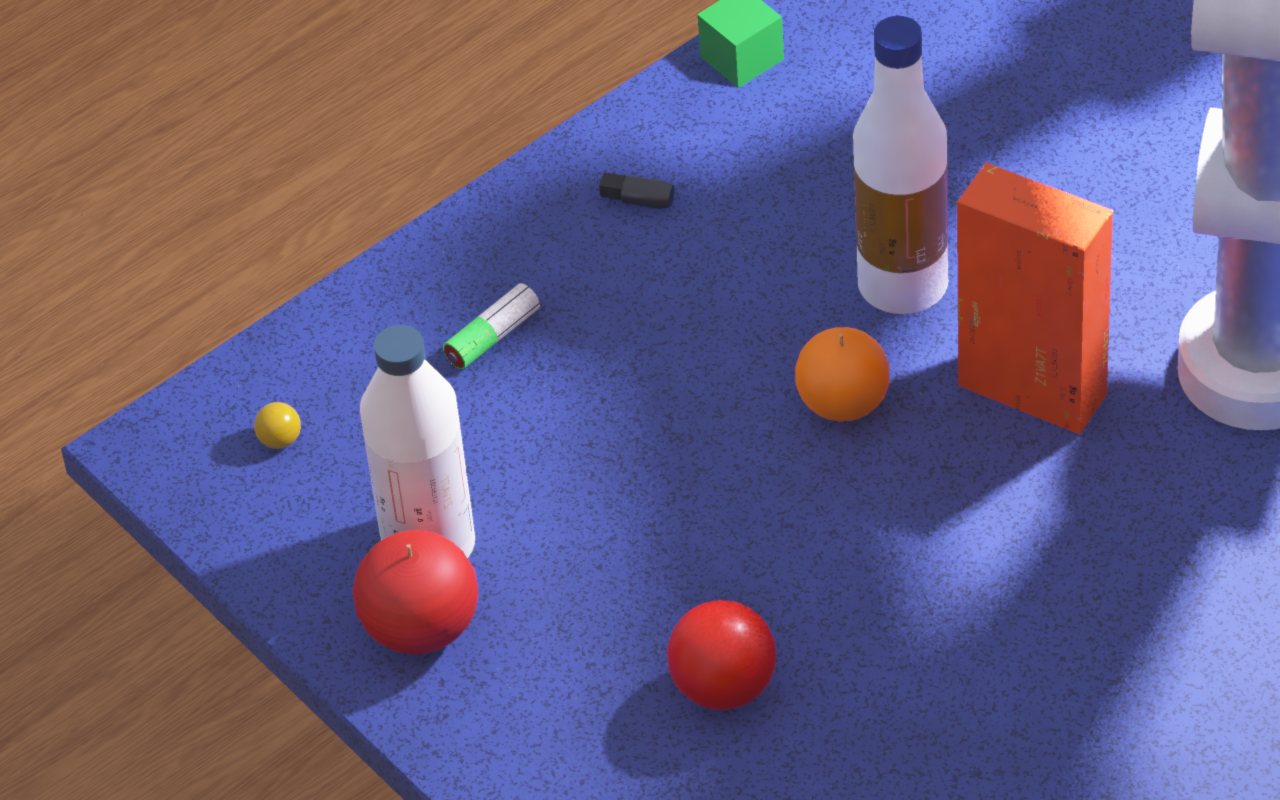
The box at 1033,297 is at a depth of 2.81 m.
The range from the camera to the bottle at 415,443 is 2.74 m.
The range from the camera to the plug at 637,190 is 3.02 m.
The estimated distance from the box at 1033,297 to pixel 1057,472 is 0.13 m.
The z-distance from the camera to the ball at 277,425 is 2.89 m.
